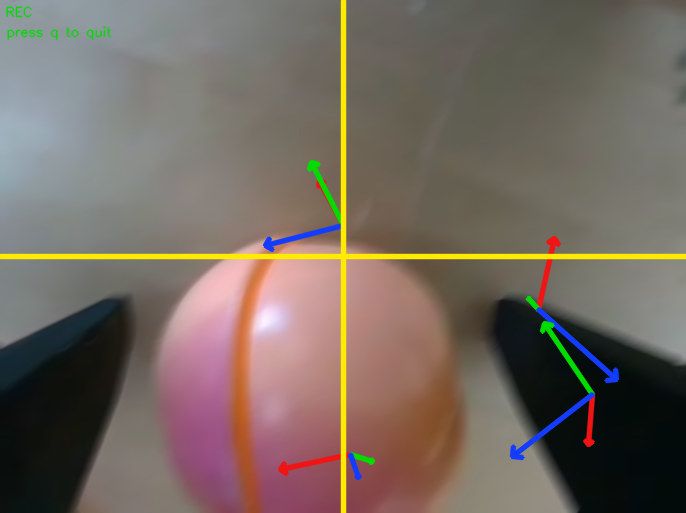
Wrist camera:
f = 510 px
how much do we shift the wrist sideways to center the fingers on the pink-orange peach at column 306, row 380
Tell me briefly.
From here, 0.006 m left.
